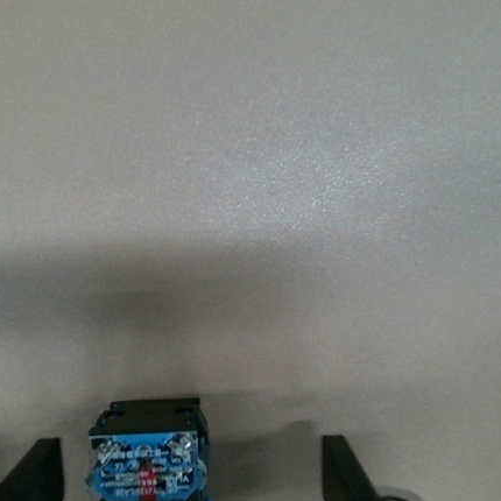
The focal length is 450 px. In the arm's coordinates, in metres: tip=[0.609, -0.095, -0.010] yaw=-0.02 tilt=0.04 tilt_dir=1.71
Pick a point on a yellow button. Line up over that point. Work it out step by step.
Yellow button: at (146, 472)
Going straight down, the gripper lands at: (192, 445)
Gap right in the picture ≈ -0.012 m
Gap up in the picture ≈ 0.004 m
Picture right, in the arm's axes = (cos(yaw), sin(yaw)) = (cos(-0.02), sin(-0.02)) = (1.000, -0.020)
Picture up, in the arm's axes = (-sin(yaw), cos(yaw)) = (0.020, 1.000)
Move = gap right × picture right + gap up × picture up = -0.012 × (1.000, -0.020) + 0.004 × (0.020, 1.000) = (-0.012, 0.004) m
New position = tip + move = (0.609, -0.095) + (-0.012, 0.004) = (0.597, -0.091) m
Length of the move = √((-0.012)² + 0.004²) = 0.013 m
Lined up to begin with (within 0.02 m)? 0.013 < 0.02, so yes
